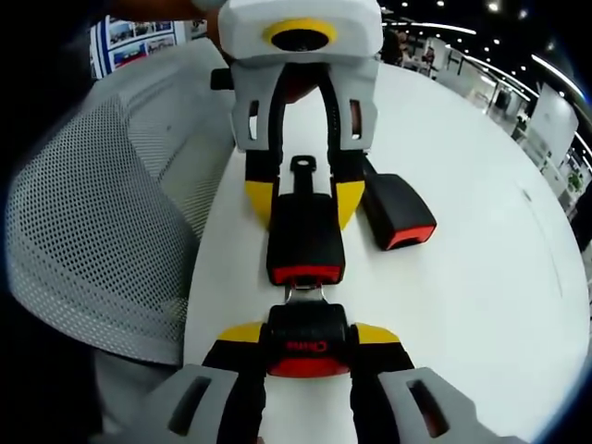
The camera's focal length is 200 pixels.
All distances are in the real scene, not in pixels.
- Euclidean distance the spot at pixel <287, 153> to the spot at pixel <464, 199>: 252 mm.
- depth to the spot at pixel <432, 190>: 204 mm.
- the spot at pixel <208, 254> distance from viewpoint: 159 mm.
